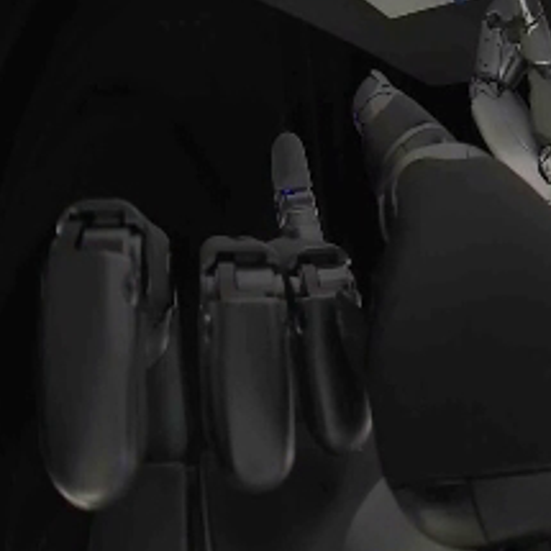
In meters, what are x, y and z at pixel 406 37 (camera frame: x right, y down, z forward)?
(0.192, -0.296, 0.450)

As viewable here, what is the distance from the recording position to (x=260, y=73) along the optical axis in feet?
2.572

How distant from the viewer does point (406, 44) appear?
0.484 metres

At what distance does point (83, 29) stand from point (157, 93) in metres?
0.227

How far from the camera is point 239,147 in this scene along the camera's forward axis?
793 mm

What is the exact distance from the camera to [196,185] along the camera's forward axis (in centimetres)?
75.7

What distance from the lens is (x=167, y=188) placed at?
0.735 m

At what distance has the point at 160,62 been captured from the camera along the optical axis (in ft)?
2.348

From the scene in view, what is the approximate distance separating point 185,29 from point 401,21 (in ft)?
1.778

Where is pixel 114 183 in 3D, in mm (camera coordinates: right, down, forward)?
(-349, -141, 700)

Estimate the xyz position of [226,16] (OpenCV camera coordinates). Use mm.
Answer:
(-142, -481, 734)

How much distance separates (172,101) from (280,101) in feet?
0.858

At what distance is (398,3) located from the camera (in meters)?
0.342

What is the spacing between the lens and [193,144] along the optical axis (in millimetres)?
752

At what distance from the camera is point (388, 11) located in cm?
36.5
